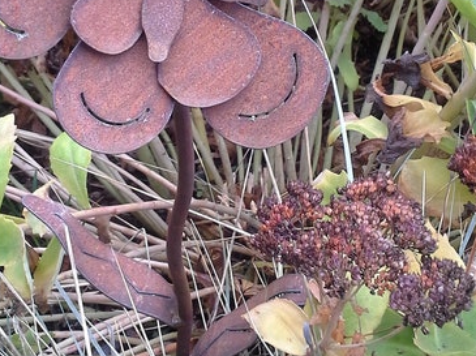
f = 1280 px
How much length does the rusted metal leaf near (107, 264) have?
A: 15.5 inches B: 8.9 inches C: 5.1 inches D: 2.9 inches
C
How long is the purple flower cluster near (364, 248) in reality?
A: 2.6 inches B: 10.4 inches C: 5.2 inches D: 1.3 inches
C
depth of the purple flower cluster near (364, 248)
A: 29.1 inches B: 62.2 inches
A
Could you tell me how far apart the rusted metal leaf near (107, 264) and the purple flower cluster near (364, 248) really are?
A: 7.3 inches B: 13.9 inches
A
